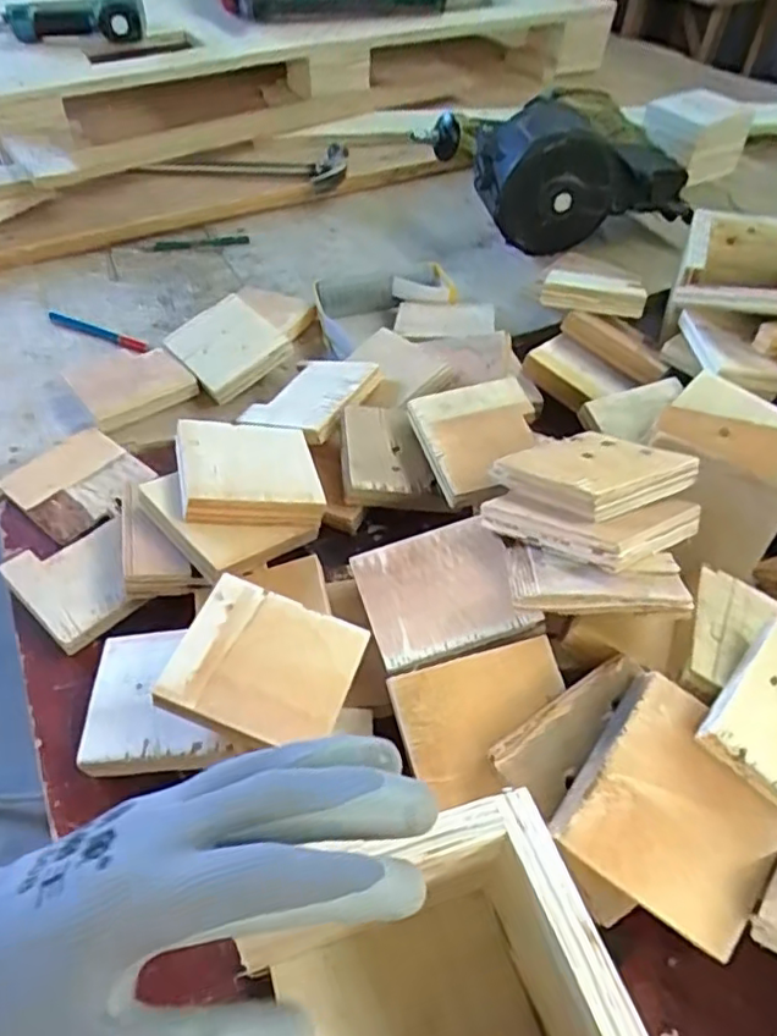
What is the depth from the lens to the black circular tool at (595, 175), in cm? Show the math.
Opposite edges: (474, 175), (687, 175)
True size across the view: about 23.0 cm
Size in pixels = 687 - 474 = 213 px
Focal length: about 710 px
Distance from the camera = focal length * true size / size in pixels = 710 * 23.0 / 213 = 76.7 cm
